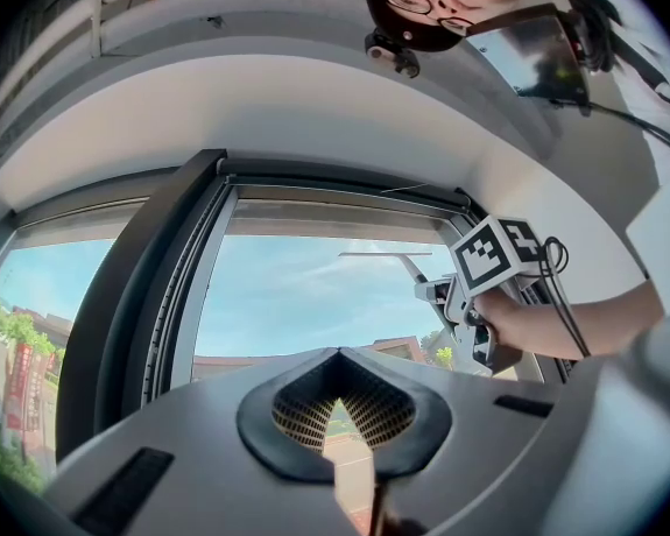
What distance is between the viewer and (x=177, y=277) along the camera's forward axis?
189 millimetres

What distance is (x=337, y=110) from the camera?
1.186 ft

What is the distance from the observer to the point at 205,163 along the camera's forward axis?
313mm

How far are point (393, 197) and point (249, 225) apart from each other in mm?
402

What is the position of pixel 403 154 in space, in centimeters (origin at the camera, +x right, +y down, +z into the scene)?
(21.9, -36.1, 48.2)

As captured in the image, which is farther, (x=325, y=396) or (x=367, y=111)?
(x=367, y=111)

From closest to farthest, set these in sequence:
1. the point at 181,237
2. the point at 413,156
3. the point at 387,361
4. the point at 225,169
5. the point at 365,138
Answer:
the point at 387,361 < the point at 181,237 < the point at 225,169 < the point at 365,138 < the point at 413,156

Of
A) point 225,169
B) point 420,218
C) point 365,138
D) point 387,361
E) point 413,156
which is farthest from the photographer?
point 420,218

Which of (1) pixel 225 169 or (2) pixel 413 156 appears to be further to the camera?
(2) pixel 413 156

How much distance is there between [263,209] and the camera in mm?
464

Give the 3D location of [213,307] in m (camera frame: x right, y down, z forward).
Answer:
(-0.257, 0.084, 0.329)

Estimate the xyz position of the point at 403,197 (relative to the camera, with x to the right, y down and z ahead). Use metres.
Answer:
(0.196, -0.201, 0.463)

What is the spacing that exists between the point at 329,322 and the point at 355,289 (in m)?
0.115

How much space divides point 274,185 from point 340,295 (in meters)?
0.308

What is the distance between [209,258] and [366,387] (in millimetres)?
315

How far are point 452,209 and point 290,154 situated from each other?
556 millimetres

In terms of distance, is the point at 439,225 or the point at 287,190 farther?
the point at 439,225

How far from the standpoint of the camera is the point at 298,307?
15.57 inches

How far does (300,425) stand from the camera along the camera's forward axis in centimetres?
7.1

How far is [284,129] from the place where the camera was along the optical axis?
0.384m

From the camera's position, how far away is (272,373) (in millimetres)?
72

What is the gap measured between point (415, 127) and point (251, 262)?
1.976 ft

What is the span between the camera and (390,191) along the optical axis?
0.450 meters
